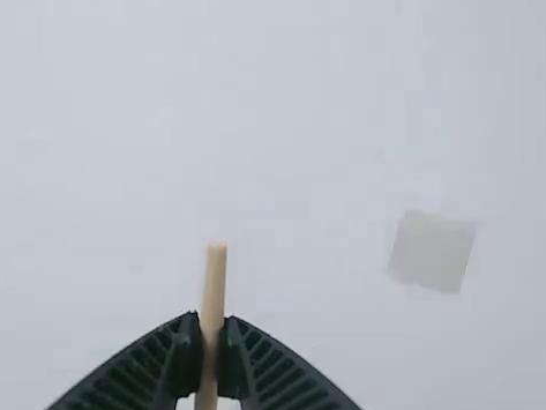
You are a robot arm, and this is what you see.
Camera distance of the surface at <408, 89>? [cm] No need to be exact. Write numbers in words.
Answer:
Forty-two centimetres
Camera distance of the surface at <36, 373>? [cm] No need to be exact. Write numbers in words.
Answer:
Fifty-one centimetres
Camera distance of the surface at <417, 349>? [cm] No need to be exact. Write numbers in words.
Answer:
Forty-two centimetres
